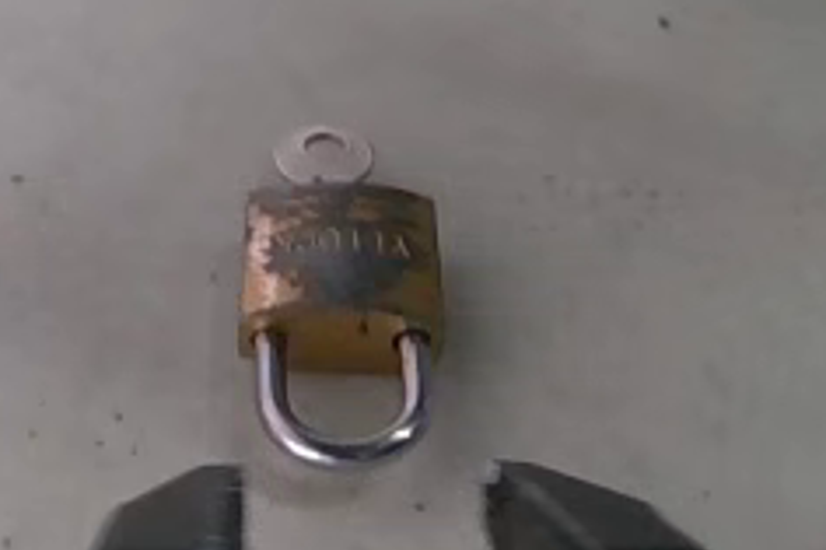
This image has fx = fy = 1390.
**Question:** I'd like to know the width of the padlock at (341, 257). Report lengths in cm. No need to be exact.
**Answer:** 2 cm.

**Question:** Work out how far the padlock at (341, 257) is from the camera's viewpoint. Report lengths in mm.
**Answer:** 162 mm.

